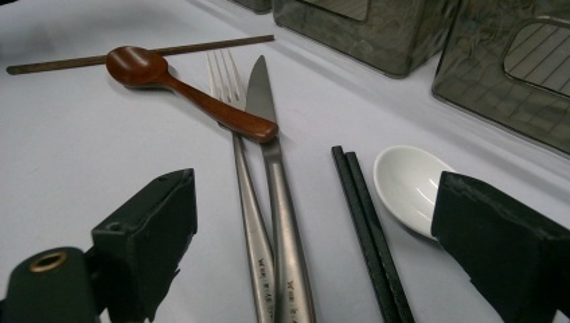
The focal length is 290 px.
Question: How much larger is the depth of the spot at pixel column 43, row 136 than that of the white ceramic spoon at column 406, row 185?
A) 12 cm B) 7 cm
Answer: B

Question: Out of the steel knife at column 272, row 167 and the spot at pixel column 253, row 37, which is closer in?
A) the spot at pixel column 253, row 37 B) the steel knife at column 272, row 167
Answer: B

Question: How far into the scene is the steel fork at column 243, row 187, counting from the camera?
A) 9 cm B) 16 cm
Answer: B

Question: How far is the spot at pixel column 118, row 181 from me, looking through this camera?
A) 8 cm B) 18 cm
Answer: B

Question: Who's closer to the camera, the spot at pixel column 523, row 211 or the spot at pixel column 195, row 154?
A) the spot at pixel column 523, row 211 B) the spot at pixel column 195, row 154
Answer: A

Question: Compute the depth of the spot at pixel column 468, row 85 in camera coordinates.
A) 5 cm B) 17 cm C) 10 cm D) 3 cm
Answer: B

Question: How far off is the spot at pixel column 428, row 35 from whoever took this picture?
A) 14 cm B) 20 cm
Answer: B

